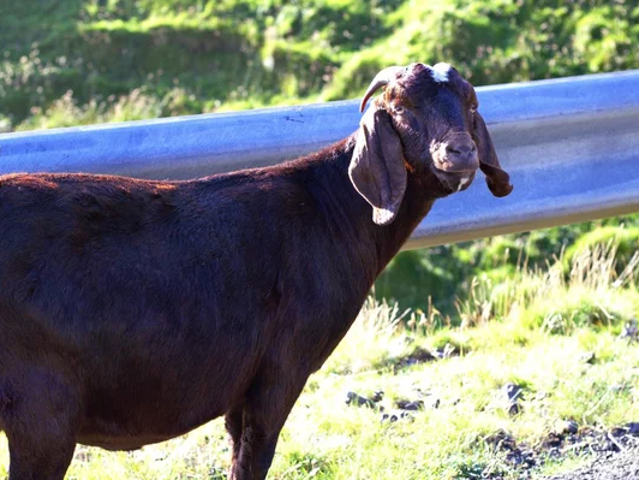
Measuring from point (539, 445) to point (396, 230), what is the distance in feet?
4.57

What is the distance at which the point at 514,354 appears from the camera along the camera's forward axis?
10.4 m

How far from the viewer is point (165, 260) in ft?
21.6

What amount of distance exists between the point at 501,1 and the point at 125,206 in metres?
19.2

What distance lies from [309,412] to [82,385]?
308 centimetres

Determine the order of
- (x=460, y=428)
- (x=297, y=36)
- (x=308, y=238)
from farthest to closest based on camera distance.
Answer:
1. (x=297, y=36)
2. (x=460, y=428)
3. (x=308, y=238)

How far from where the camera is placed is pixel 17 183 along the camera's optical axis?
6362 mm

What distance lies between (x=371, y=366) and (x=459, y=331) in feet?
3.53

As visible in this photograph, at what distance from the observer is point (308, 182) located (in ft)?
24.9

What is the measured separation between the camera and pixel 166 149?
26.9ft

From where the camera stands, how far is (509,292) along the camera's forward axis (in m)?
13.1

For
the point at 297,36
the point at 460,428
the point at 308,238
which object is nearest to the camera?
the point at 308,238

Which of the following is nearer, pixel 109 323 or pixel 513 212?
pixel 109 323

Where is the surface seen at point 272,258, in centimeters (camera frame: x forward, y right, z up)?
(701, -17, -6)

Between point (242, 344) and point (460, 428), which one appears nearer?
point (242, 344)

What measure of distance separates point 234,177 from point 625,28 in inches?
682

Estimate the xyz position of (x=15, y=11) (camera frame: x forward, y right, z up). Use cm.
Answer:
(3009, -462, 346)

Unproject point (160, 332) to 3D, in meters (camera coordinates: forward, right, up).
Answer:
(6.43, -0.52, -0.30)

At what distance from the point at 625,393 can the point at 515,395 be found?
0.52 meters

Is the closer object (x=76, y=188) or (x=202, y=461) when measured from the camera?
(x=76, y=188)

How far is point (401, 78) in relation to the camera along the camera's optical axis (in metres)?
7.37

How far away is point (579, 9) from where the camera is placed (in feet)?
81.1

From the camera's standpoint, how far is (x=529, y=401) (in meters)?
9.33
